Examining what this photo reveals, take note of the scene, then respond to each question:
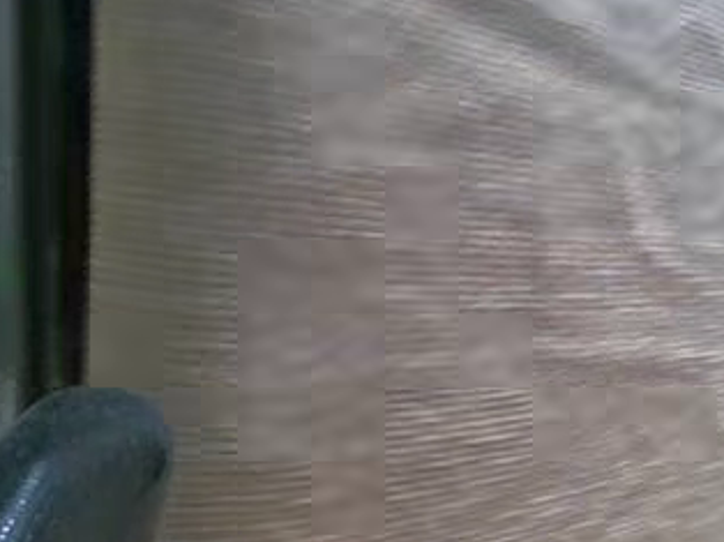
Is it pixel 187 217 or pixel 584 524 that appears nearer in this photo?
pixel 187 217

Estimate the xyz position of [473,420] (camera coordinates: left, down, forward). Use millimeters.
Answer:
(-20, 26, 161)

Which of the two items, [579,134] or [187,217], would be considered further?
[579,134]

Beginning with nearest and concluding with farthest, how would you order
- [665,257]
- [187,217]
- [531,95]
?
[187,217]
[531,95]
[665,257]

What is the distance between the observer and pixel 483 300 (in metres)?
0.159

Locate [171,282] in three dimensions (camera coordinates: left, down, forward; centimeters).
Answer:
(2.6, 0.2, 13.1)

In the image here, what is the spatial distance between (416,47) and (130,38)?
42 mm

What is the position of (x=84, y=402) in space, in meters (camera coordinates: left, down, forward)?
(0.026, 0.012, 0.088)

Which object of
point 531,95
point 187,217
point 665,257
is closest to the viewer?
point 187,217

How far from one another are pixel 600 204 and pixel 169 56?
8.7cm

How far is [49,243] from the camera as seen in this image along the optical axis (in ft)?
0.482

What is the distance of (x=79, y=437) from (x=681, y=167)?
0.148 meters

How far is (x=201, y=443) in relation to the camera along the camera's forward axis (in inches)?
5.24

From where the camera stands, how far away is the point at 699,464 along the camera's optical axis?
21.3 cm

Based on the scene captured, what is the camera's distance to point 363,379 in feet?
0.475

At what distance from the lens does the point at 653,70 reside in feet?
0.597

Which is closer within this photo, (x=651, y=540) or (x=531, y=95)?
(x=531, y=95)

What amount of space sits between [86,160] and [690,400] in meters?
0.140

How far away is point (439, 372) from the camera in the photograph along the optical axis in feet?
0.508

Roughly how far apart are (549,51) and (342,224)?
5.2 centimetres

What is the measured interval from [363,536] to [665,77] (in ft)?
0.351

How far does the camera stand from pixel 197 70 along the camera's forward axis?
12.8 cm

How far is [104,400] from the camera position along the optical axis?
0.294 feet
